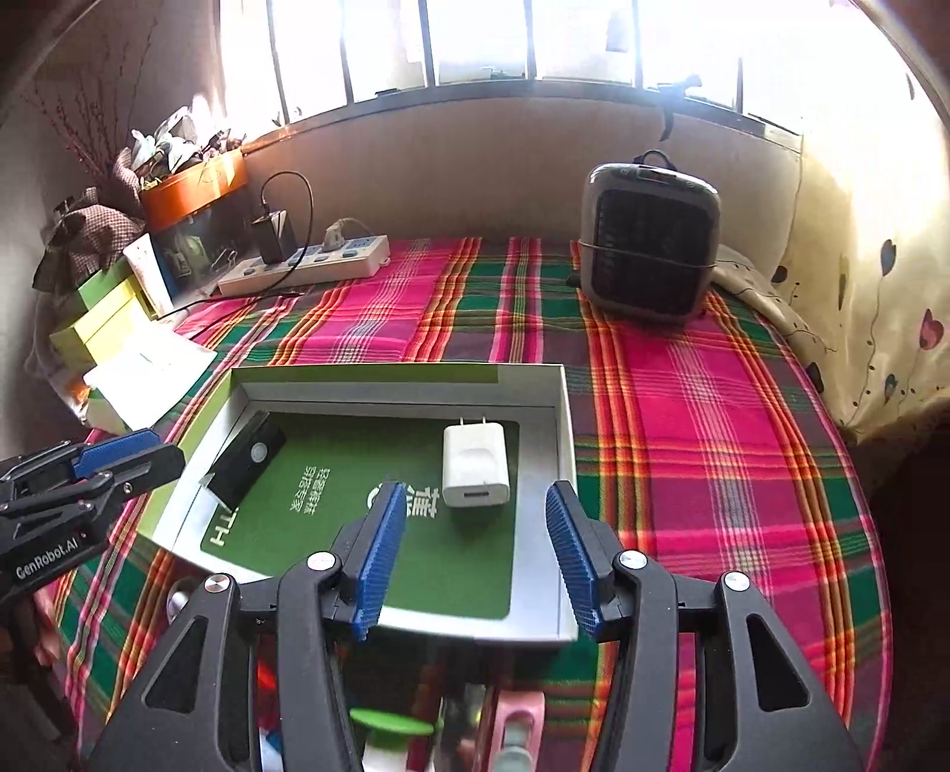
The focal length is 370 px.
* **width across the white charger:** 3 centimetres
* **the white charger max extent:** 4 centimetres
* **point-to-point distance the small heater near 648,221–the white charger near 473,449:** 22 centimetres
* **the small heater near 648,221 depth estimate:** 24 centimetres
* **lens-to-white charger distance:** 19 centimetres
